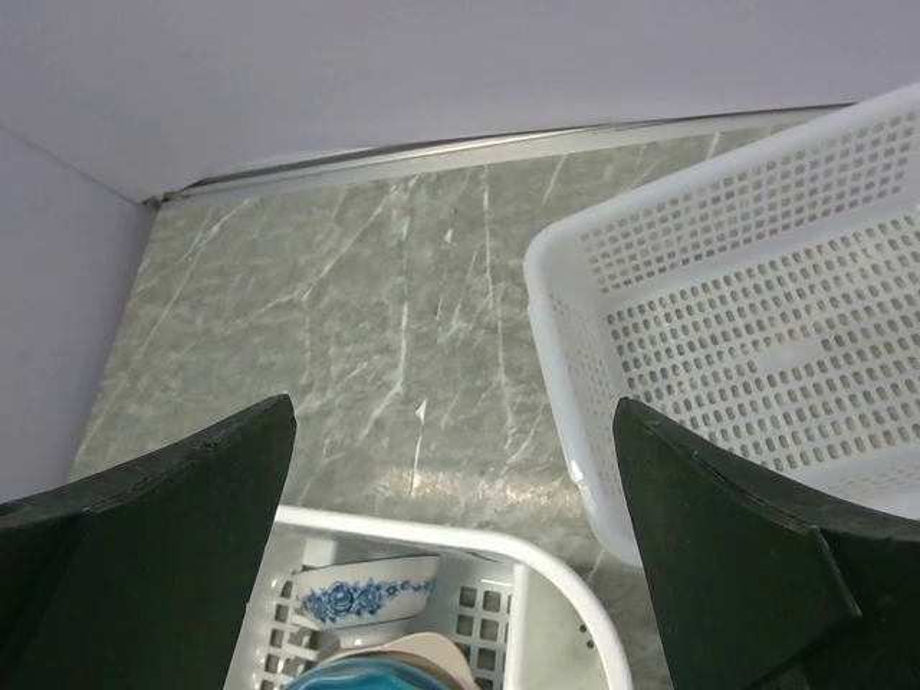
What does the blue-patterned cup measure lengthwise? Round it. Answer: 9 cm
